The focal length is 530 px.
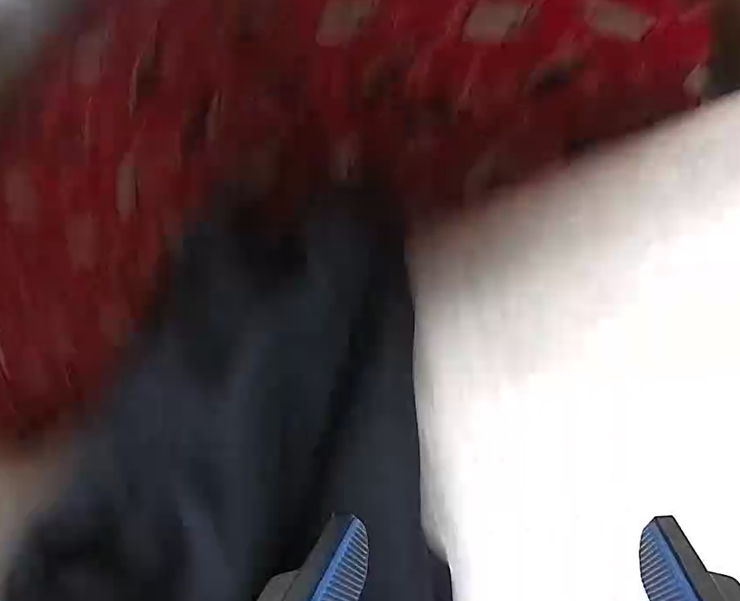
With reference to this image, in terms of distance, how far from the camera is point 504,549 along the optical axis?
0.592 feet

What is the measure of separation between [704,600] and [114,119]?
0.37m

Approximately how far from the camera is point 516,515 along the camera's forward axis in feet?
0.61

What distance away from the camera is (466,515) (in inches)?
7.87

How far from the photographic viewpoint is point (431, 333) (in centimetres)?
28.7

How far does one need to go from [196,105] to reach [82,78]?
0.277 feet

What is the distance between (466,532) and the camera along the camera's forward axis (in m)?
0.20

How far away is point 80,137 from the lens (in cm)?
31.1

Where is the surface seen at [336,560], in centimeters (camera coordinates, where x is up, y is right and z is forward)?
(-5.2, -0.9, 9.9)

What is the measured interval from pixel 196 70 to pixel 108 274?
175 mm

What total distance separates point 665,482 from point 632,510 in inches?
0.62

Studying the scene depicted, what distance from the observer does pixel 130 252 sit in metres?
0.37

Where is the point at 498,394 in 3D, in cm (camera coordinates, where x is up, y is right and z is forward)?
(-4.2, 5.7, 23.2)

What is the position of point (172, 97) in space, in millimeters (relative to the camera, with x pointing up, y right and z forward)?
(127, -127, 301)

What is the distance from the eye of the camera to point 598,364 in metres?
0.21

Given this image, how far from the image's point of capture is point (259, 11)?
0.27 meters
